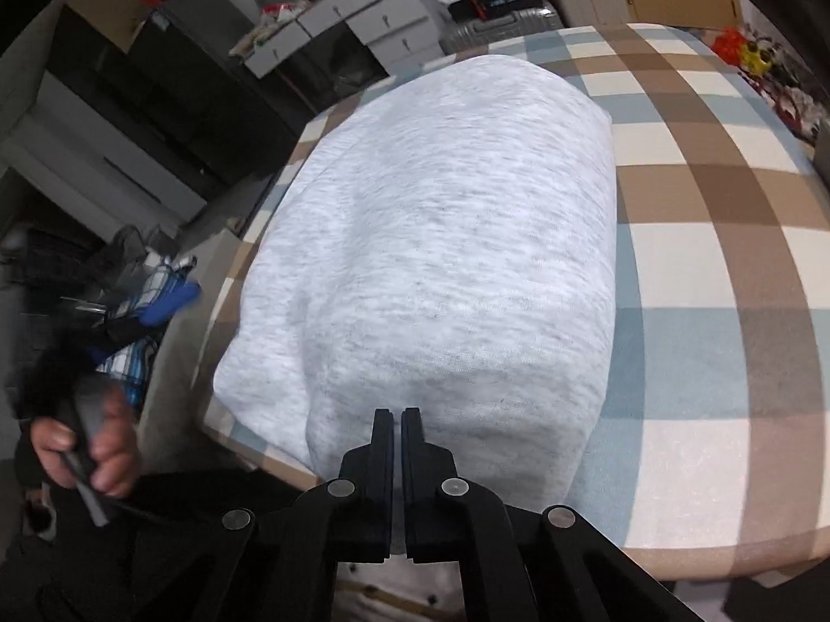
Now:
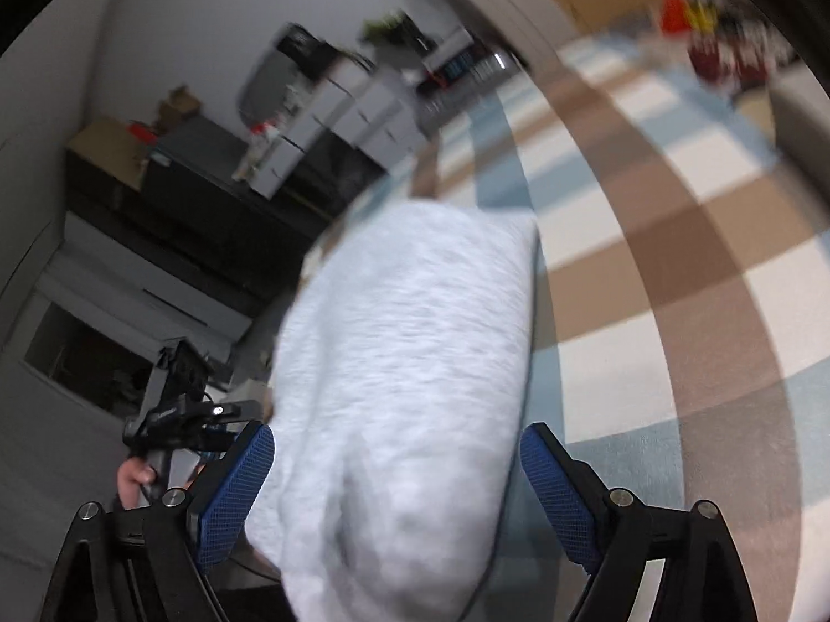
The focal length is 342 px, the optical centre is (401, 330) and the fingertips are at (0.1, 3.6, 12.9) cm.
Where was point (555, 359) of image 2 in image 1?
[628, 234]
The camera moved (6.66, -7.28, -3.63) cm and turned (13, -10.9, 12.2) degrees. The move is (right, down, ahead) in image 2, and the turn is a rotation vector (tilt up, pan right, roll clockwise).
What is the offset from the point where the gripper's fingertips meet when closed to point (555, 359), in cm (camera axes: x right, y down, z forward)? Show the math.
In image 1: (628, 234)
Lens distortion: too large to triangulate
Depth by eye ≈ 19.8 cm
Right of the camera ≈ 9.7 cm
Down from the camera ≈ 1.9 cm
Offset = (right, down, depth) - fingertips = (9.7, 1.9, 19.8) - (0.1, 3.6, 12.9) = (9.6, -1.7, 6.9) cm
Is that point where the fingertips would close? no
